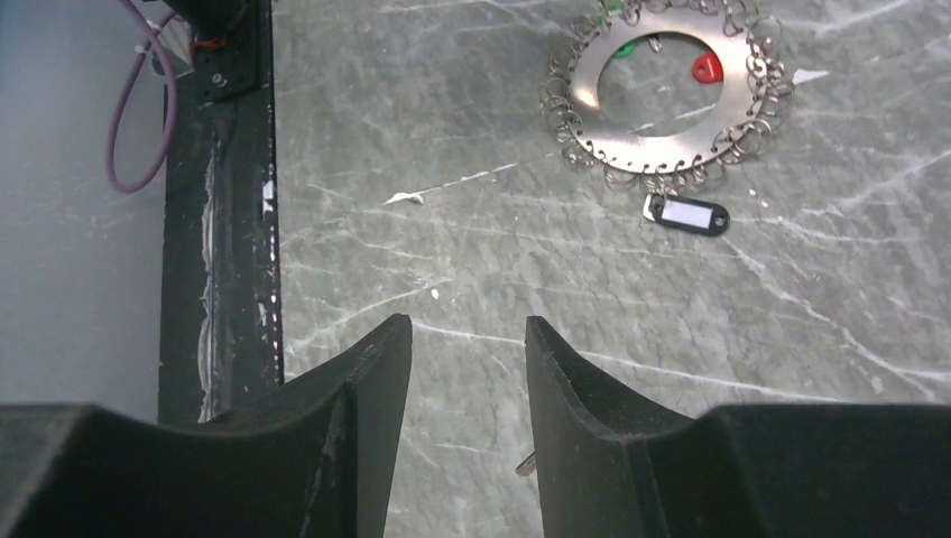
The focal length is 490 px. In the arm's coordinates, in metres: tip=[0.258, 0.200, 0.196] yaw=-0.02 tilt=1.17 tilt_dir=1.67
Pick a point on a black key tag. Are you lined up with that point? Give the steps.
Black key tag: at (682, 213)
Spot straight below the gripper: (555, 372)
Gap right in the picture ≈ 0.090 m
Gap up in the picture ≈ 0.102 m
Picture right, in the arm's axes = (cos(yaw), sin(yaw)) = (cos(-0.02), sin(-0.02)) = (1.000, -0.020)
Picture up, in the arm's axes = (-sin(yaw), cos(yaw)) = (0.020, 1.000)
Move = gap right × picture right + gap up × picture up = 0.090 × (1.000, -0.020) + 0.102 × (0.020, 1.000) = (0.092, 0.100) m
New position = tip + move = (0.258, 0.200) + (0.092, 0.100) = (0.350, 0.300) m
Length of the move = √(0.092² + 0.100²) = 0.136 m
Lined up (within 0.02 m)? 0.136 ≥ 0.02, so no
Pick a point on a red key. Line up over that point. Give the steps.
Red key: at (708, 70)
Spot straight below the gripper: (555, 372)
Gap right in the picture ≈ 0.119 m
Gap up in the picture ≈ 0.209 m
Picture right, in the arm's axes = (cos(yaw), sin(yaw)) = (cos(-0.02), sin(-0.02)) = (1.000, -0.020)
Picture up, in the arm's axes = (-sin(yaw), cos(yaw)) = (0.020, 1.000)
Move = gap right × picture right + gap up × picture up = 0.119 × (1.000, -0.020) + 0.209 × (0.020, 1.000) = (0.123, 0.207) m
New position = tip + move = (0.258, 0.200) + (0.123, 0.207) = (0.381, 0.407) m
Length of the move = √(0.123² + 0.207²) = 0.241 m
Already lined up (within 0.02 m)? 0.241 ≥ 0.02, so no
